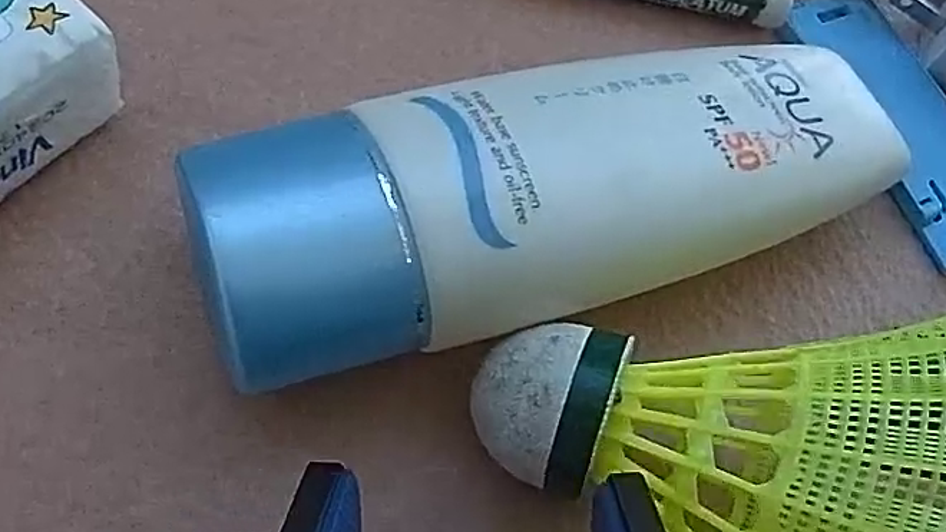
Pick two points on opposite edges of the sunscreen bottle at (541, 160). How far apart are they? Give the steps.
Physical size ≈ 4.2 cm
Edges: (519, 71), (580, 315)
Apparent size = √((580 − 519)² + (315 − 71)²) = 252 px
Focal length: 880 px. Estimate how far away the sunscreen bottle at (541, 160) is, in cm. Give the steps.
Distance from the camera = focal length × physical size / apparent size = 880 × 4.2 / 252 = 14.7 cm
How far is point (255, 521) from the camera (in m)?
0.131
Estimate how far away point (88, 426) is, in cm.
13.1
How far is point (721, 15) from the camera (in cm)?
19.7
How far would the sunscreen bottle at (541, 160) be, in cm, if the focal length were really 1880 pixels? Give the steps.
Distance from the camera = focal length × physical size / apparent size = 1880 × 4.2 / 252 = 31.3 cm
